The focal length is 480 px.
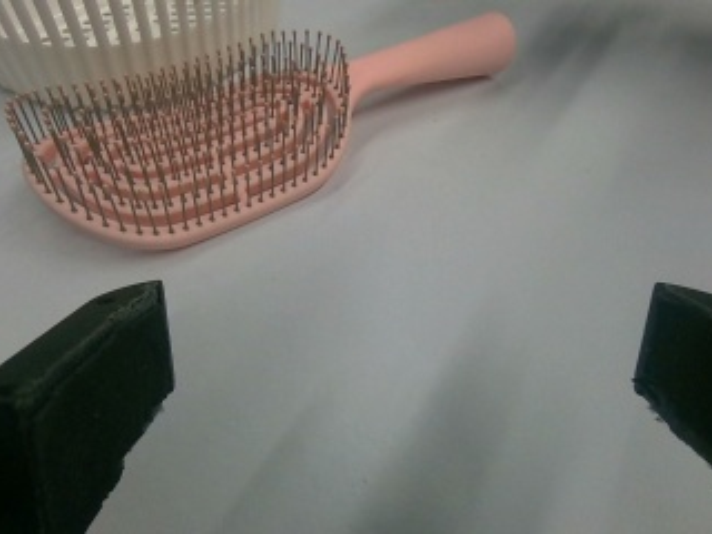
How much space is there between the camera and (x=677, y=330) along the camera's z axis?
74mm

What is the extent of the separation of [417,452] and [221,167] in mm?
120

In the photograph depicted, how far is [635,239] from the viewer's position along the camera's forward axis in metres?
0.201

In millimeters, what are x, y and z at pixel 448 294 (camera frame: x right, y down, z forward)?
(33, 10, 173)

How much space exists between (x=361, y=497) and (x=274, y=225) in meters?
0.099

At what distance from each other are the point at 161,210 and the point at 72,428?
4.50 inches

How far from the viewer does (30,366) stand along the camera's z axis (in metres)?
0.064

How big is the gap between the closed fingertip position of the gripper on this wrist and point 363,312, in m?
0.052

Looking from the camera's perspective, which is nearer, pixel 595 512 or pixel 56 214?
pixel 595 512

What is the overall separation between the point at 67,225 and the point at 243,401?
0.305 feet

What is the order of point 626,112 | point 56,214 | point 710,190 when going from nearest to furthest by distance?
point 56,214 < point 710,190 < point 626,112

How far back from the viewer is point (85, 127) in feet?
0.552

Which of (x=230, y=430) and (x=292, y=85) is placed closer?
(x=230, y=430)

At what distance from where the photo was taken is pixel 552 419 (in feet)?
0.487

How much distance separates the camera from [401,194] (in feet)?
0.659

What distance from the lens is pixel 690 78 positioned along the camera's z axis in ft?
0.959

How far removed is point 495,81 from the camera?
0.264 metres

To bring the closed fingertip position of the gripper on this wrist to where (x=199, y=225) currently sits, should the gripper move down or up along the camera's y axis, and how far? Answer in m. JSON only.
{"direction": "up", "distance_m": 0.022}

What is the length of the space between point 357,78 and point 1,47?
13.9 cm

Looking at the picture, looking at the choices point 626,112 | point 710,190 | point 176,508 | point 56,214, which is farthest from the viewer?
point 626,112

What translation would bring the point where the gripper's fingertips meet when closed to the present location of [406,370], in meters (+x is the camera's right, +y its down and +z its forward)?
(0.005, 0.025, 0.040)

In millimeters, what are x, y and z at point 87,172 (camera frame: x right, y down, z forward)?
(-90, -32, 162)

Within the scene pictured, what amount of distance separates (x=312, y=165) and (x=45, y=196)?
93 millimetres

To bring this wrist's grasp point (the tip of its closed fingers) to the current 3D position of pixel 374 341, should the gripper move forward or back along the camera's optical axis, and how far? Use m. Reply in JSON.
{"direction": "forward", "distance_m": 0.045}

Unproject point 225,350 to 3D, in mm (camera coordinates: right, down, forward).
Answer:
(-40, 26, 150)

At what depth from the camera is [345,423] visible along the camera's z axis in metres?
0.140
